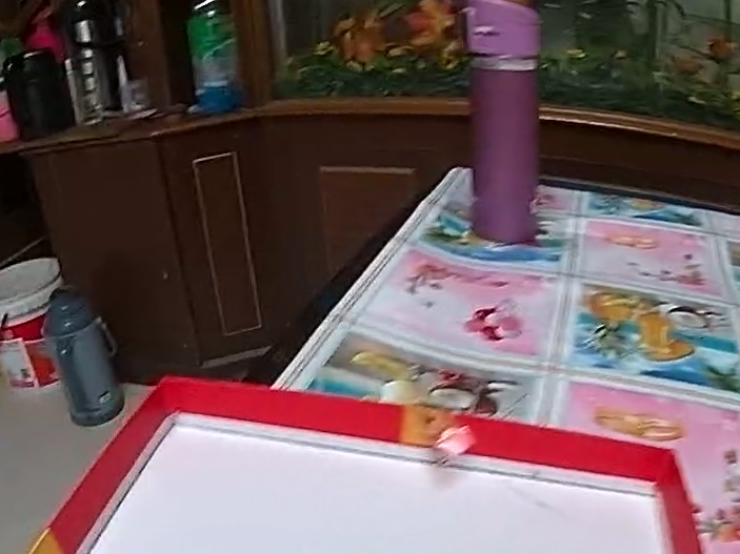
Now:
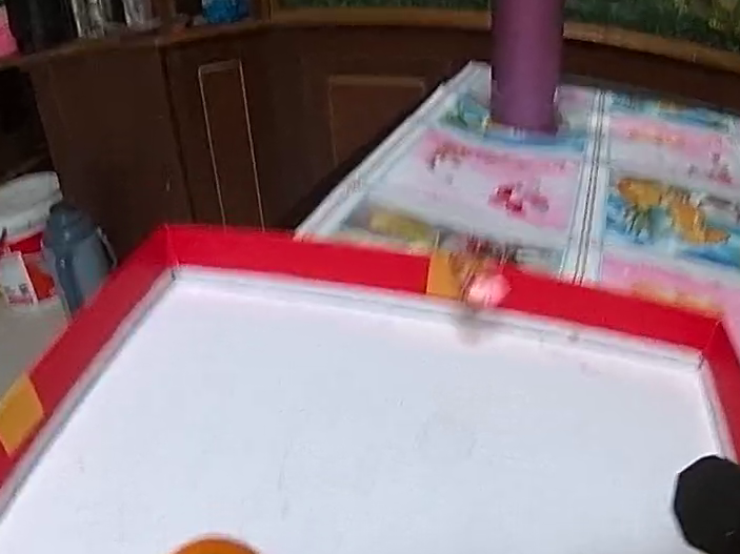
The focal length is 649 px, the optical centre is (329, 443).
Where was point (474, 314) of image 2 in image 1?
[443, 460]
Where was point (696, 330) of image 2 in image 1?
[651, 462]
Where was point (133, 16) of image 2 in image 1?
[130, 104]
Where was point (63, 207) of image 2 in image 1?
[64, 294]
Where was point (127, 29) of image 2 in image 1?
[125, 118]
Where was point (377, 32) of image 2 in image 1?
[366, 122]
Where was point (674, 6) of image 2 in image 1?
[654, 82]
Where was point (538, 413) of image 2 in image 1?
[497, 553]
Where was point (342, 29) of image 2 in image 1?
[333, 120]
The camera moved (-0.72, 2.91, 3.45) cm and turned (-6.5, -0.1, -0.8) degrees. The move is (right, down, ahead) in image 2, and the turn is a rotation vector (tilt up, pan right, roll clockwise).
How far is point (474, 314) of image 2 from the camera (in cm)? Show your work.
Same point in image 1: (443, 460)
Lens distortion: small
With the camera's turn undone = (443, 460) rotated by (6.5, 0.1, 0.8) degrees = (445, 388)
Disparity in y = 388 - 314 = 74 px
Pixels from centre = 388 - 443 = -55 px
Depth = (focal length * move down - pixels from centre * move ahead) / disparity = (649 * 2.91 - (-55) * 3.45) / 74 = (1888.59 - (-189.75)) / 74 = 2078.34 / 74 = 28.1 cm
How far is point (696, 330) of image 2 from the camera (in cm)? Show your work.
Same point in image 1: (651, 462)
Lens distortion: too large to triangulate
Estimated depth ≈ 24.7 cm
